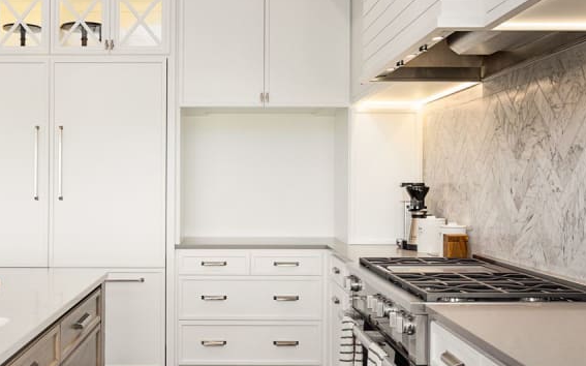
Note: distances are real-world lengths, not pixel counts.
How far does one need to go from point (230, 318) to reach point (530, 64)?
2.27 meters

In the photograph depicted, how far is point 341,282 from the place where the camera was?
12.4 feet

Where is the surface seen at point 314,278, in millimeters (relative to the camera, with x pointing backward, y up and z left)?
(-4198, -594, -122)

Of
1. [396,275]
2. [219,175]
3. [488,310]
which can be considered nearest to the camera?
[488,310]

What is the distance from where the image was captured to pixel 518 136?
2914 millimetres

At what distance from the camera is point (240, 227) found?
4718mm

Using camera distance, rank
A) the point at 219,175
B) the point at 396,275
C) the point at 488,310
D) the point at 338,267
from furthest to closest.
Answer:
the point at 219,175 → the point at 338,267 → the point at 396,275 → the point at 488,310

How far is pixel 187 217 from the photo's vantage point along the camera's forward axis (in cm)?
468

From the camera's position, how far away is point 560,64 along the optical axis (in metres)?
2.61

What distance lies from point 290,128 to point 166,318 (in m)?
1.58

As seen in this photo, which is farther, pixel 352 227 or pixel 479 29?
pixel 352 227

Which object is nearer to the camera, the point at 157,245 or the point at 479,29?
the point at 479,29

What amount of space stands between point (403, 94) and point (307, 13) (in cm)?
89

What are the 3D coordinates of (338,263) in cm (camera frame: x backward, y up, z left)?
(-392, -46, -25)

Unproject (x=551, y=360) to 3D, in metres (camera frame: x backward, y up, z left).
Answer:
(-1.47, -0.37, -0.53)

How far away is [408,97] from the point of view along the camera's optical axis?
13.2 feet

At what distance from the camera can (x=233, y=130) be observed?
471 cm

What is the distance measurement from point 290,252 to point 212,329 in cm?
68

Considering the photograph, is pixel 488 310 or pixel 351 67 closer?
pixel 488 310

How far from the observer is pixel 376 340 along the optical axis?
256cm

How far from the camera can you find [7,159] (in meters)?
4.03

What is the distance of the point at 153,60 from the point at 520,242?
2419 mm

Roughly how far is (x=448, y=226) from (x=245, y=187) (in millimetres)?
1677
